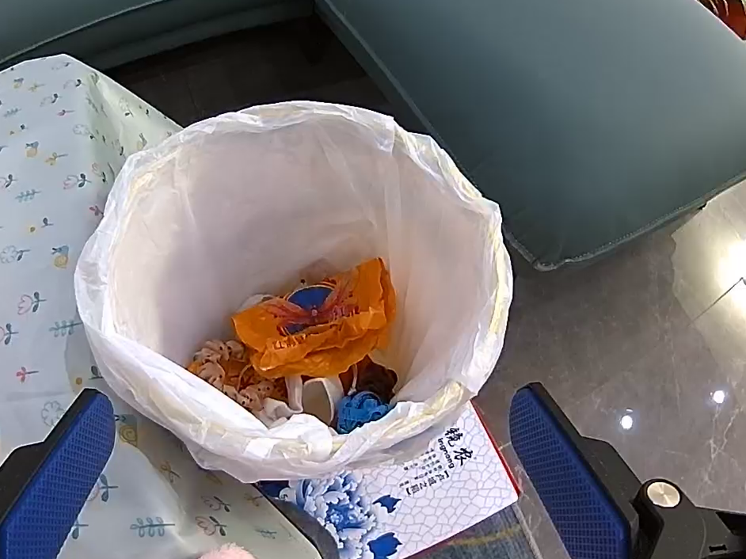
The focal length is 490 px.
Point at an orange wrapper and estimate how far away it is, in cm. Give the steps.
Pixel: (317, 331)
Endpoints: (251, 356), (395, 301)
Apparent size = sqrt((395 - 251)**2 + (356 - 301)**2) = 154 px
Physical size ~ 13.1 cm
Distance = focal length * physical size / apparent size = 490 * 13.1 / 154 = 41.7 cm
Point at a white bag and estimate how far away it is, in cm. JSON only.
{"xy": [215, 216], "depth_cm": 38.8}
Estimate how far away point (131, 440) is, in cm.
24.5
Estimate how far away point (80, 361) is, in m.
0.27
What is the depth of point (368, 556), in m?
0.40
